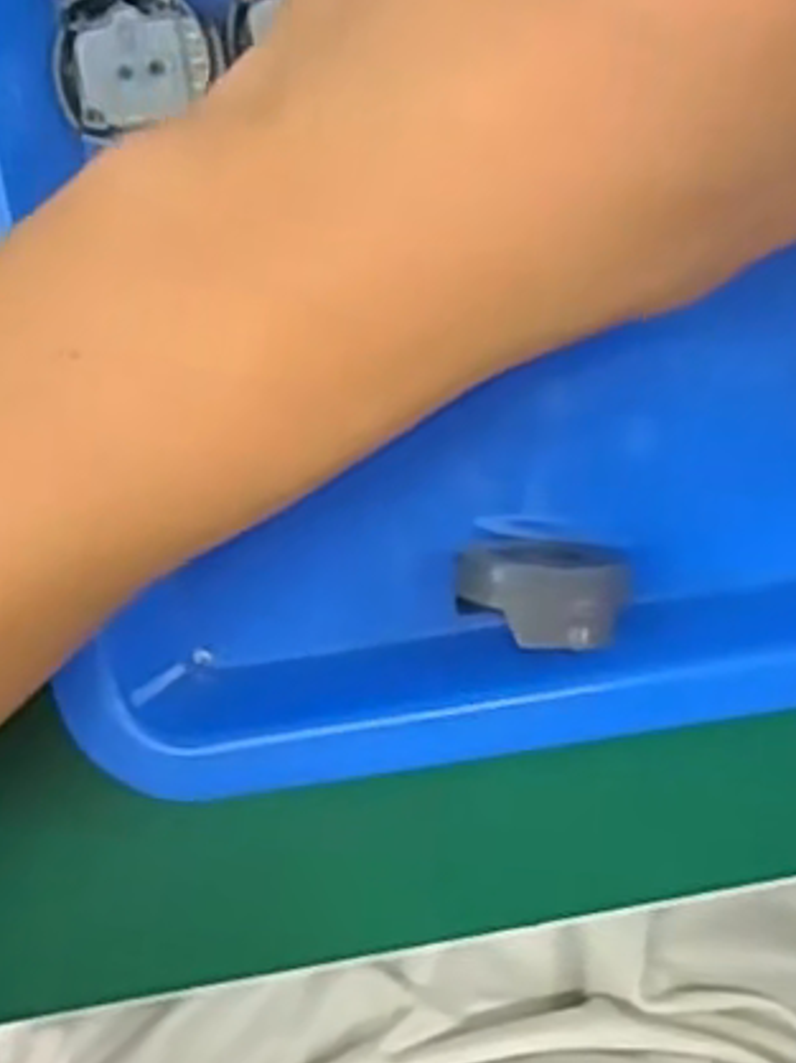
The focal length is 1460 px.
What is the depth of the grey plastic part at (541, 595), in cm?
24.7
